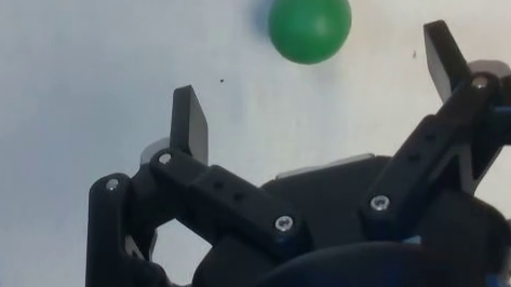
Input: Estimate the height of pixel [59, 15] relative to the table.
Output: 0 cm
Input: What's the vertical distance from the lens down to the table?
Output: 33 cm
